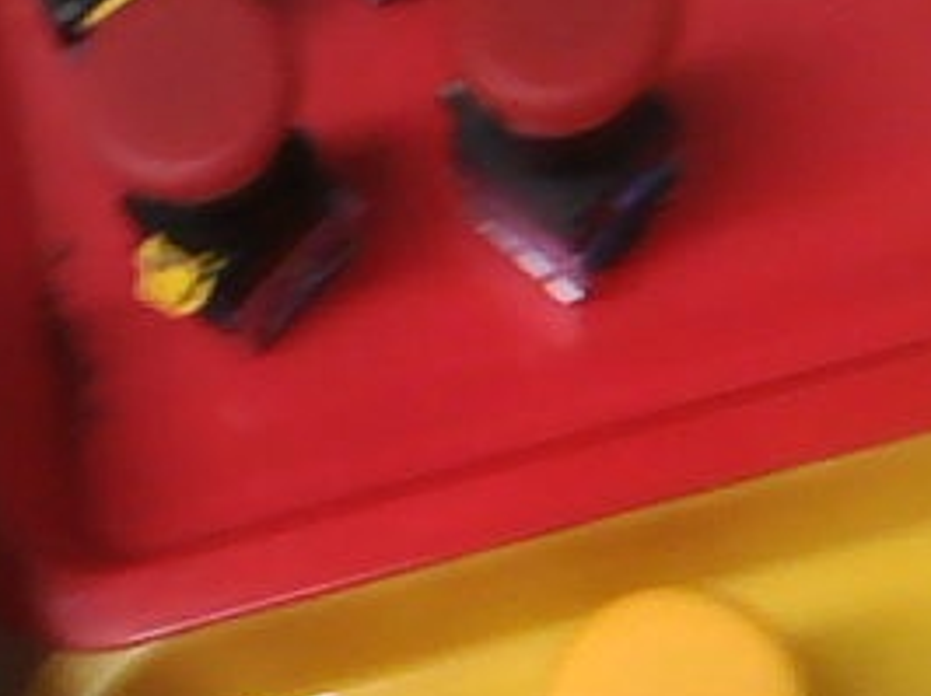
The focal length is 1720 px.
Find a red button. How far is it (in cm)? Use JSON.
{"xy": [565, 1], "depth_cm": 27.9}
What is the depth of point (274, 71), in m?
0.282
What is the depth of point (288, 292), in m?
0.337
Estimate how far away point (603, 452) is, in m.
0.307
